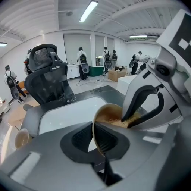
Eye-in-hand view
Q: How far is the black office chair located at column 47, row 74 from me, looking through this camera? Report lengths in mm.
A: around 349 millimetres
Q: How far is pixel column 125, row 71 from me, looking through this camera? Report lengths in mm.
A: around 2422 millimetres
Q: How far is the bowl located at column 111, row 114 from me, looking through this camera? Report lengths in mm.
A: around 147 millimetres
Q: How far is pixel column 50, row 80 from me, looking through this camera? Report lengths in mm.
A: around 414 millimetres
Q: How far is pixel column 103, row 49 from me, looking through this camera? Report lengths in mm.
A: around 3025 millimetres
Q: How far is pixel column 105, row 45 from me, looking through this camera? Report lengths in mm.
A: around 2864 millimetres
